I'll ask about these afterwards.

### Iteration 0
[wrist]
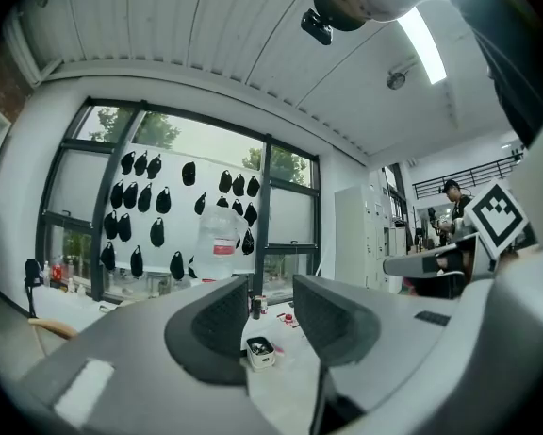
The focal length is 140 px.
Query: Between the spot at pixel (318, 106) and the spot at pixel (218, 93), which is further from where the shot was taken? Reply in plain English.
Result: The spot at pixel (318, 106), it's more distant.

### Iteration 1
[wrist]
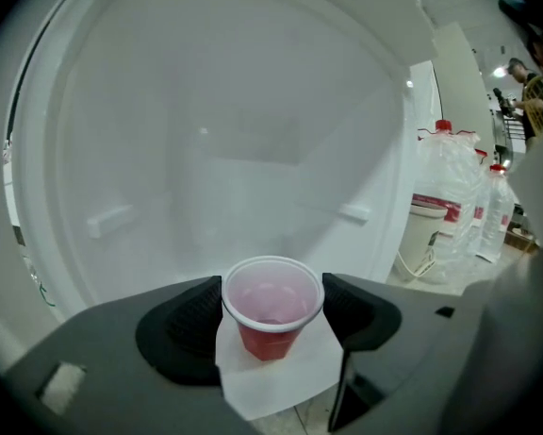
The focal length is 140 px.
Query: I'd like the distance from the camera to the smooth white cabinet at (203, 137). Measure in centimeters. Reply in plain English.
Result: Its depth is about 17 cm.
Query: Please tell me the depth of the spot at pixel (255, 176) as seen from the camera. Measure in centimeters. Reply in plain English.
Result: The camera is 22 cm from the spot at pixel (255, 176).
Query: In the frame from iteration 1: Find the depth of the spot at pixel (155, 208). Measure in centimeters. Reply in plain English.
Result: 16 cm or so.
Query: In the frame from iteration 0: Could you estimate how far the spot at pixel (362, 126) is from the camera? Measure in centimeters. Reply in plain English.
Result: Close to 176 cm.
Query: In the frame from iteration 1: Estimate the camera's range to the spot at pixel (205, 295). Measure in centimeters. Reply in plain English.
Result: I'd estimate 7 cm.
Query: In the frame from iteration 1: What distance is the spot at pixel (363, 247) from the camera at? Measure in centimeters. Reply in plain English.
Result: Looks like 14 cm.
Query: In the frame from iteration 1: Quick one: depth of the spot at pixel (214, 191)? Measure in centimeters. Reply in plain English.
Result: Its depth is about 20 cm.
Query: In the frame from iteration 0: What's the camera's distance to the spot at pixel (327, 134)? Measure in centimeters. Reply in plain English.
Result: Depth: 188 cm.
